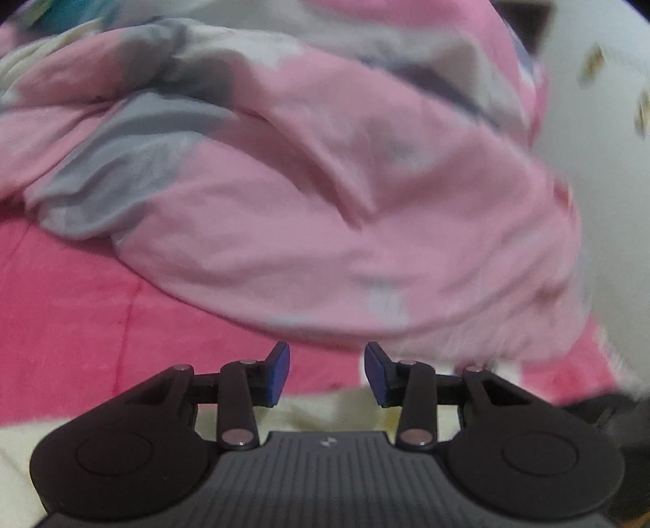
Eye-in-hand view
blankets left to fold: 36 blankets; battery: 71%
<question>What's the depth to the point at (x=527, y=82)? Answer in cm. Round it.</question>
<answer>Approximately 35 centimetres</answer>
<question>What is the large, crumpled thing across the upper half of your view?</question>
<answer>A pink and grey blanket</answer>
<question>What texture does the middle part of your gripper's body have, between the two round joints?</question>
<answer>It is covered in fine parallel ridges.</answer>
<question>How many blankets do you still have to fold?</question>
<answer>36 blankets</answer>
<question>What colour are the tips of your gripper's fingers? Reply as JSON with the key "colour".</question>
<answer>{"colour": "blue"}</answer>
